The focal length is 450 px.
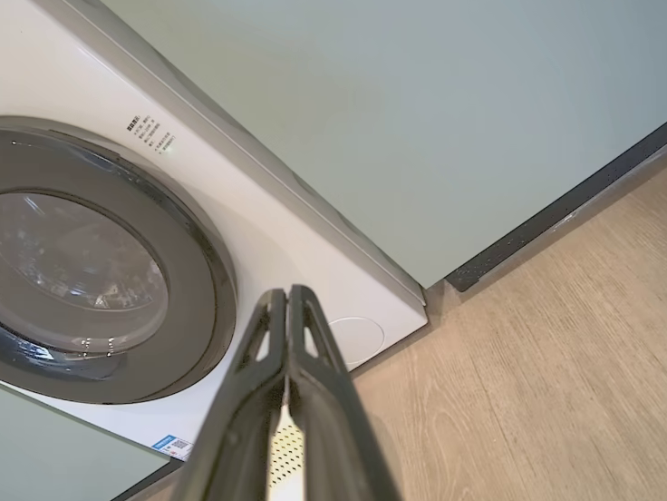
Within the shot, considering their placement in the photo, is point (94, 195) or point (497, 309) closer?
point (94, 195)

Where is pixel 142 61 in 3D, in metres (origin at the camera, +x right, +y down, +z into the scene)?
(-0.198, -0.197, 0.428)

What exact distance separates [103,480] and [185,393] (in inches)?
15.67

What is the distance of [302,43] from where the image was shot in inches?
17.37

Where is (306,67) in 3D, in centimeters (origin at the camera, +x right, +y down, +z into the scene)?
(-2.7, -19.4, 45.6)

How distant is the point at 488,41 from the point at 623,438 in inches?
16.86

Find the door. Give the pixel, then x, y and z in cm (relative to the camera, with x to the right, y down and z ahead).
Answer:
[49,261], at (-41.0, 1.8, 59.5)

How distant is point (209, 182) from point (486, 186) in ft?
1.13

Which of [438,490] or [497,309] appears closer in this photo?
[438,490]

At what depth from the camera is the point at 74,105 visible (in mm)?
440

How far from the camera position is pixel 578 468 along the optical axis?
1.597 ft

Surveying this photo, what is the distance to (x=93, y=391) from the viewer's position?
2.314 ft

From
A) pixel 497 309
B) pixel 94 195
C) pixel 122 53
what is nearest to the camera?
pixel 122 53

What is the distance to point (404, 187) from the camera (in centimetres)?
56.0

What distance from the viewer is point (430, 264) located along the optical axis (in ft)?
2.11

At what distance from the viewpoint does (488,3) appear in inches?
17.41

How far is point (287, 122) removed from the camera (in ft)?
1.61

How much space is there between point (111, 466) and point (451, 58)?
99.8cm
